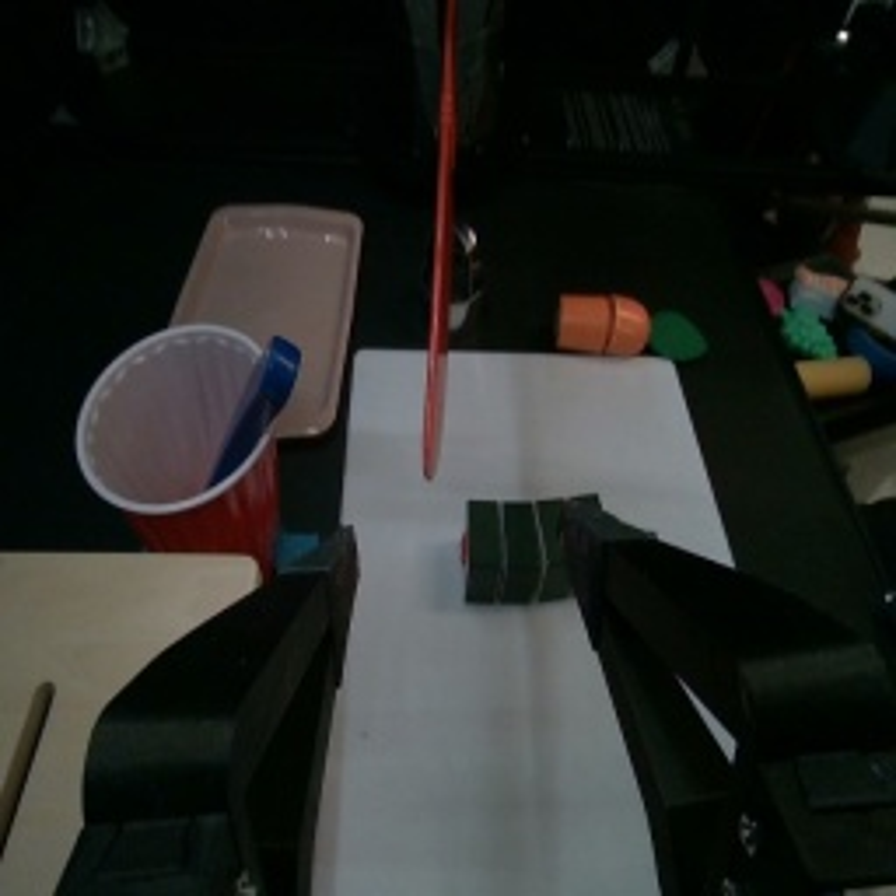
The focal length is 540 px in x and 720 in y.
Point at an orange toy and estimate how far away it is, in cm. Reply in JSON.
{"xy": [603, 323], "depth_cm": 46.0}
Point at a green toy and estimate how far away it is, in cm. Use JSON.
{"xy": [677, 341], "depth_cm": 48.1}
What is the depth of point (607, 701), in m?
0.325
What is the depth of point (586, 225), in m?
0.583
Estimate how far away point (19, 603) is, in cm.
22.8
